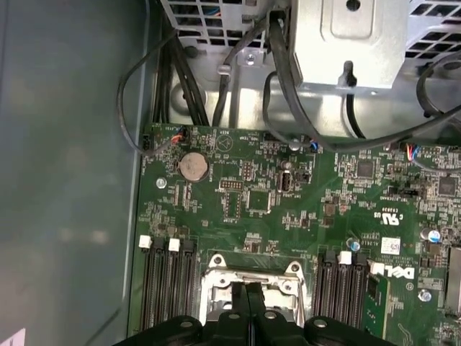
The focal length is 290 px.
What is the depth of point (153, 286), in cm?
20.9
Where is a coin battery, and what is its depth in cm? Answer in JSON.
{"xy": [193, 168], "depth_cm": 20.4}
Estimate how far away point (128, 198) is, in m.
0.20
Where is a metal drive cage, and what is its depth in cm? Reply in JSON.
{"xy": [346, 43], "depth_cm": 12.4}
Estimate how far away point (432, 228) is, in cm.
20.0
